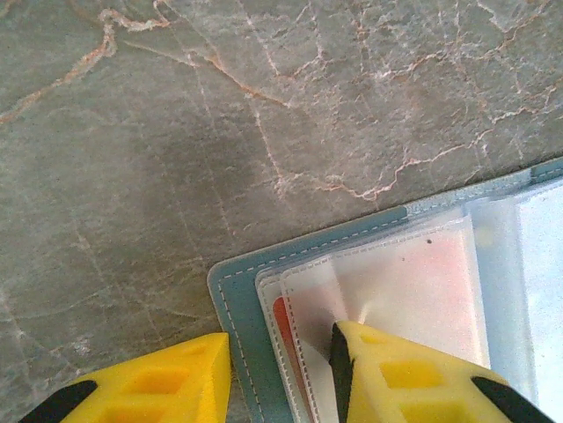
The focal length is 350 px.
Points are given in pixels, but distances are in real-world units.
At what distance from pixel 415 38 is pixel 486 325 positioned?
89 mm

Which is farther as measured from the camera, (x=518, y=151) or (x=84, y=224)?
(x=518, y=151)

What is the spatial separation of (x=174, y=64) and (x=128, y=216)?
3.8 centimetres

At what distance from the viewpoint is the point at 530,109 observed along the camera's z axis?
105mm

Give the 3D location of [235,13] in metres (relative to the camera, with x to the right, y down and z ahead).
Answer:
(-0.010, -0.047, 0.082)

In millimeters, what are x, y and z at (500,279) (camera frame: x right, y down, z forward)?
(70, 21, 108)

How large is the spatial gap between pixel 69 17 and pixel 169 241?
54mm

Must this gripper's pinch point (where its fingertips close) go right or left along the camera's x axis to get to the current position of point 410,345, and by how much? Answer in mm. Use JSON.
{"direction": "right", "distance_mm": 28}

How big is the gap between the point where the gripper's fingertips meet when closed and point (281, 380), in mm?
15

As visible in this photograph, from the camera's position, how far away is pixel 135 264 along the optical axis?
0.086m

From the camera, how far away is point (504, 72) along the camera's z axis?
3.98 inches

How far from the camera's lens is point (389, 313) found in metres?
0.100

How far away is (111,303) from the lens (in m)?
0.087

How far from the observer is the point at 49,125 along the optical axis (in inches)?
3.04

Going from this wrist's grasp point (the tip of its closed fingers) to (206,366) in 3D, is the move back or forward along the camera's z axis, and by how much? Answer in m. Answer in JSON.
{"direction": "back", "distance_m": 0.023}

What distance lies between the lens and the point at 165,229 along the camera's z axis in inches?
3.41

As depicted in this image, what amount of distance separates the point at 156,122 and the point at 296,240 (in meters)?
0.046

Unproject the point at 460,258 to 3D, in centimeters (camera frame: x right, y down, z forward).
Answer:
(5.5, 1.4, 10.3)

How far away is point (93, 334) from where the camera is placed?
0.087 metres

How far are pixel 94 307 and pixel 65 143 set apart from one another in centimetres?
4.0

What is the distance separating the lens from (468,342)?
108 millimetres

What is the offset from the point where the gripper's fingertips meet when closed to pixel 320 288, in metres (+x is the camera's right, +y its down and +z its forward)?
(0.011, -0.014, 0.002)

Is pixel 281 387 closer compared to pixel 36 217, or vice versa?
pixel 36 217

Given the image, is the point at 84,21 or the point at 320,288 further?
the point at 320,288

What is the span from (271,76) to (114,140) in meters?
0.041
